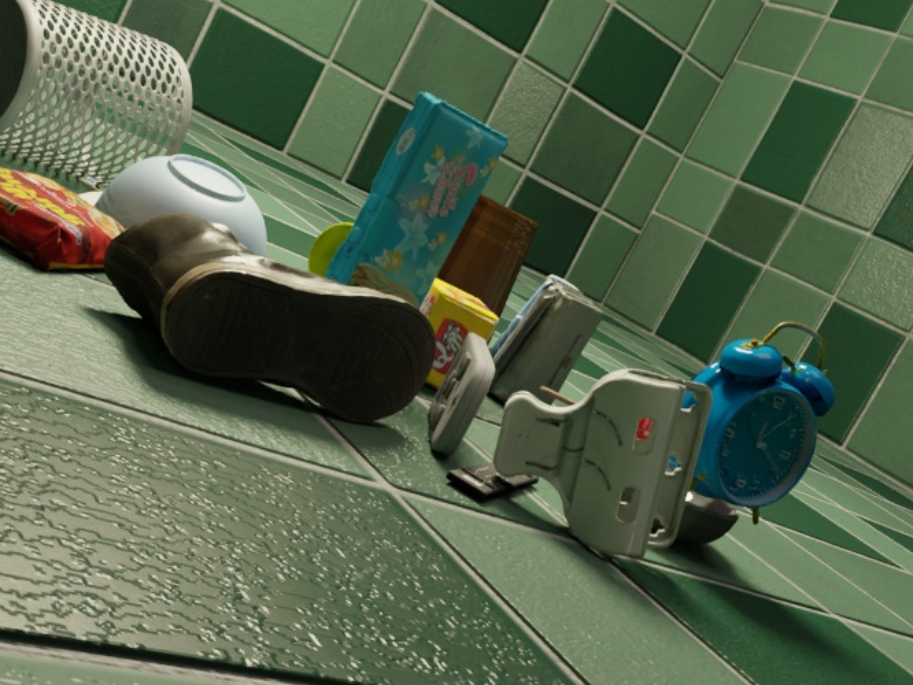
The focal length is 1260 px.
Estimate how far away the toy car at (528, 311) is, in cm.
137.5
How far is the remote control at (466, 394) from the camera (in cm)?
95.2
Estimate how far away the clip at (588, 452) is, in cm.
86.3
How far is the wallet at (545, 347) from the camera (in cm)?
126.8
